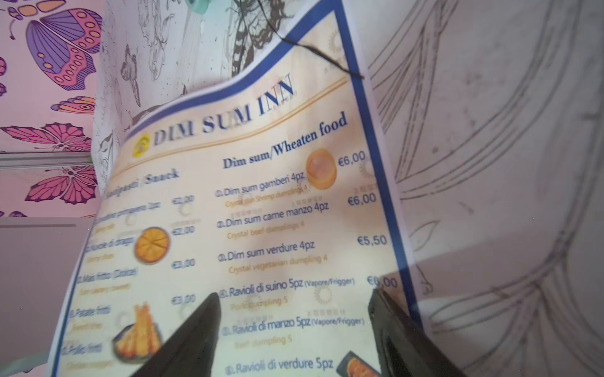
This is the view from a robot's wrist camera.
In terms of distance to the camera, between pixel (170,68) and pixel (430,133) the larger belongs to pixel (170,68).
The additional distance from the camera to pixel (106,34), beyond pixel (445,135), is 286 millimetres.
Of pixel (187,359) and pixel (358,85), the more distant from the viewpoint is pixel (358,85).
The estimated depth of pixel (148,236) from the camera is 138 millimetres.
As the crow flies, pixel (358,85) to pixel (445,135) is 39 millimetres.
